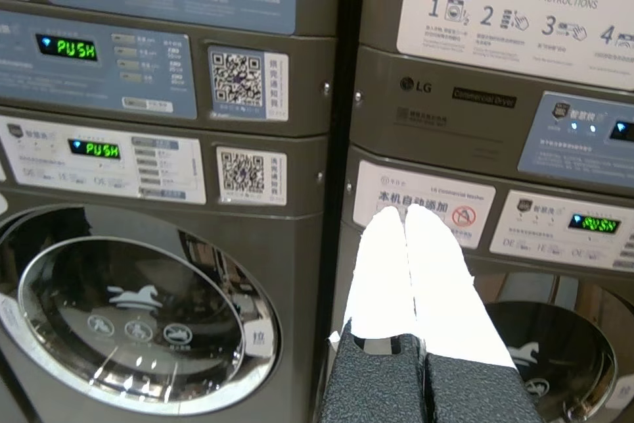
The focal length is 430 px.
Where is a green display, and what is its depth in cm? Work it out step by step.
Location: (595, 224)
Opposite edges: (571, 220), (617, 227)
Size in the image = sqrt((617 - 571)^2 + (227 - 220)^2) = 47 px
True size ≈ 6.7 cm
Distance = focal length * true size / size in the image = 430 * 6.7 / 47 = 61.3 cm
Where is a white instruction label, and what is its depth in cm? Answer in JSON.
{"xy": [587, 41], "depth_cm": 46.9}
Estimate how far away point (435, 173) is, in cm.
58.2
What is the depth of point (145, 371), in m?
0.895
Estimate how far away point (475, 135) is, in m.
0.544
